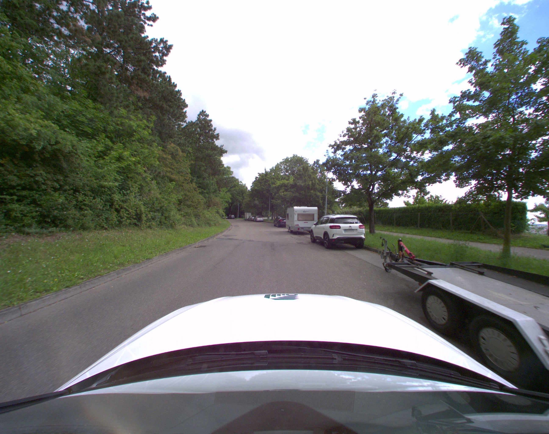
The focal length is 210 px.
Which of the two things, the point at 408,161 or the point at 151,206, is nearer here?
the point at 151,206

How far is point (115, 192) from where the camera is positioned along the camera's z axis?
8.91m

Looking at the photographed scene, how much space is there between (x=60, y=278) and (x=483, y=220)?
20793 millimetres

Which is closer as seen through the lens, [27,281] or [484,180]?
[27,281]

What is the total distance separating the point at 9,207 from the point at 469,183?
595 inches

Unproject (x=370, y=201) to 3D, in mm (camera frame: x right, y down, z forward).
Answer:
(6422, -1008, 14322)

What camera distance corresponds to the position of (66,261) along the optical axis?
517 cm

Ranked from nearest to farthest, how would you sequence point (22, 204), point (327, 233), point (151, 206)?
point (22, 204)
point (327, 233)
point (151, 206)

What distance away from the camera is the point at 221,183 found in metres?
25.8

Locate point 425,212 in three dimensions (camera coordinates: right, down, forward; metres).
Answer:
(13.75, -0.36, 19.19)

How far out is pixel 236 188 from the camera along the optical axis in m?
77.8

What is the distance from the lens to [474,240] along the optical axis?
13621 mm

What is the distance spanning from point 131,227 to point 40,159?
432cm

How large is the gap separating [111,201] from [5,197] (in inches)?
154

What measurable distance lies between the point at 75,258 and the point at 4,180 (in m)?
2.63

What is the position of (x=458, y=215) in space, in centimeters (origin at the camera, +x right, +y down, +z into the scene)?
(1424, -4, 1621)

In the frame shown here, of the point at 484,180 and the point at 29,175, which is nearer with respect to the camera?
the point at 29,175

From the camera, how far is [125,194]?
9488 mm

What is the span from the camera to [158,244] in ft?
28.4

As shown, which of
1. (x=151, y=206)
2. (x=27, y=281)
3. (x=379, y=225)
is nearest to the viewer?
(x=27, y=281)

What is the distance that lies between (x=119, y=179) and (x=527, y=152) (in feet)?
48.4

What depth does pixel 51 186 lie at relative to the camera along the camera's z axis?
6644 millimetres

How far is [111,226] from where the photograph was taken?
8.59 meters
